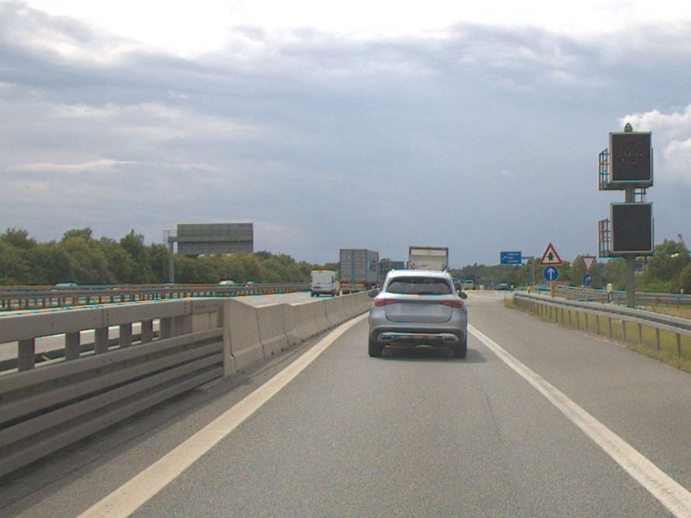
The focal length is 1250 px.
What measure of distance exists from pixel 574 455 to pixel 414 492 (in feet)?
7.70

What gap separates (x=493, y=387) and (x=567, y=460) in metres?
6.70

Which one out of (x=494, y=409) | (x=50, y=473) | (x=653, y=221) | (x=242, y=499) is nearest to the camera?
(x=242, y=499)

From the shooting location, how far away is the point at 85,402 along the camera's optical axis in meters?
10.9

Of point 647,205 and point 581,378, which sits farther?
point 647,205

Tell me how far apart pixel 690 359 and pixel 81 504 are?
16.6m

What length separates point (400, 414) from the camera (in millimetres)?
13758

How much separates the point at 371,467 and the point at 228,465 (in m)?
1.13

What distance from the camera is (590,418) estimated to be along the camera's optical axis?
13579 millimetres

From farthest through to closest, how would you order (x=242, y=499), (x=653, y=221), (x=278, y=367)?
1. (x=653, y=221)
2. (x=278, y=367)
3. (x=242, y=499)

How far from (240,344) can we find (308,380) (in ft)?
8.85

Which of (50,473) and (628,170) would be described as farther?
(628,170)

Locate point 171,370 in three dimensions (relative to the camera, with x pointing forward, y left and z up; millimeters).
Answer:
(15842, 2161, -1321)

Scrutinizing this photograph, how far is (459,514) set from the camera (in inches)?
319

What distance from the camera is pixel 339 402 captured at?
1511 cm

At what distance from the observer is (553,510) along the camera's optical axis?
8178mm

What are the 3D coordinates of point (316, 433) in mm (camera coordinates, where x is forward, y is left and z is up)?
(12113, 277, -1606)

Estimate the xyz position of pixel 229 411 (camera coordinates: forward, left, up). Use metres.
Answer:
(14.12, 1.29, -1.62)

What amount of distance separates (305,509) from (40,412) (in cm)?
413

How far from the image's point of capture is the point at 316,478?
9489 millimetres

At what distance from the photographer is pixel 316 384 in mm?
17529

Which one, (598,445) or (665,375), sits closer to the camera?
(598,445)

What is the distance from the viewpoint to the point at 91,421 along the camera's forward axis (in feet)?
36.8
